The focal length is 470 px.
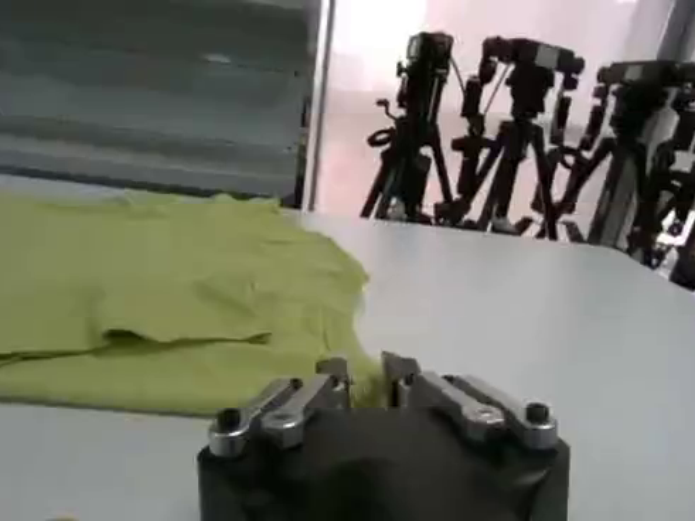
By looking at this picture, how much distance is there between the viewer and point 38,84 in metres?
1.022

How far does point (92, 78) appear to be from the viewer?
1253mm

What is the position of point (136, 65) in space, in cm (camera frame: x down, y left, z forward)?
(-51.5, 55.8, 125.4)

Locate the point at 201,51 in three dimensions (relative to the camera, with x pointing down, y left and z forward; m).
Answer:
(-0.548, 0.383, 1.245)

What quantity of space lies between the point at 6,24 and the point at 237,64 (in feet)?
1.927

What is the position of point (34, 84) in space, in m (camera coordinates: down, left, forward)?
(-0.378, 0.671, 1.017)

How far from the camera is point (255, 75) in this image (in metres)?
1.266

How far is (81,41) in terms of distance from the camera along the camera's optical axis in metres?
1.233

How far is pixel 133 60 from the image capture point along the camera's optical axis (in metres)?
1.251

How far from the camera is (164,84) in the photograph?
1251 mm

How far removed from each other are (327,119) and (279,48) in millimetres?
238

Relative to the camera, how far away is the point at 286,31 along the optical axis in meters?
1.226

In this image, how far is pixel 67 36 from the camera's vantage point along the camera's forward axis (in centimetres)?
122.9

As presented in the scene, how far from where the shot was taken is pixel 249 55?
1249 millimetres
